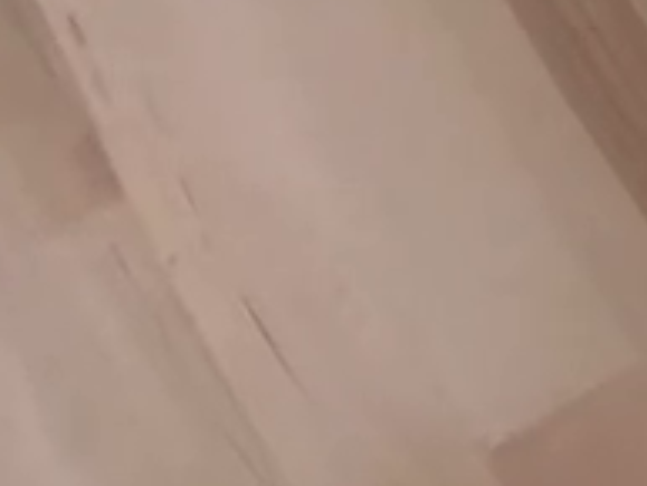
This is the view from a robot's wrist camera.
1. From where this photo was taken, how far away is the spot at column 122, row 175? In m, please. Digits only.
0.293
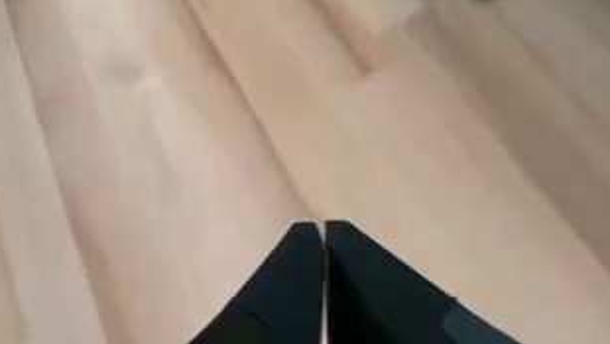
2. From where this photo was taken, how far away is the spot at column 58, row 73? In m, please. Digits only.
0.468
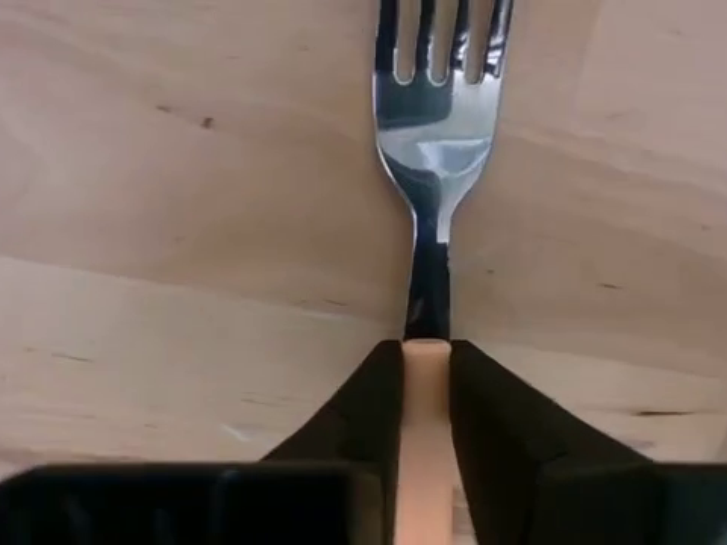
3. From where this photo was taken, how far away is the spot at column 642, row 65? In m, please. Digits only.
0.089
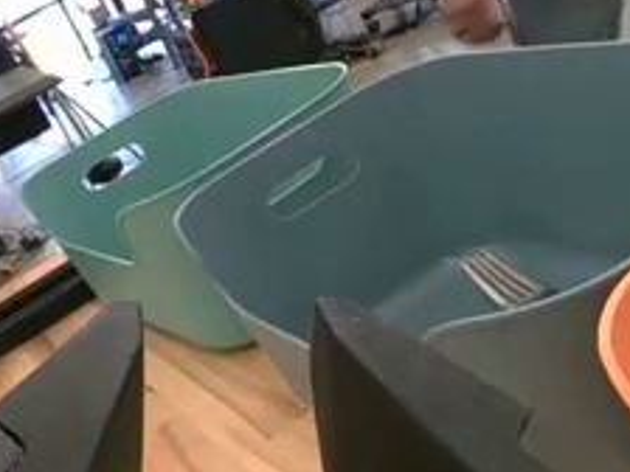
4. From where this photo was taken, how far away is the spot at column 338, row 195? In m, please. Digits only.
0.524
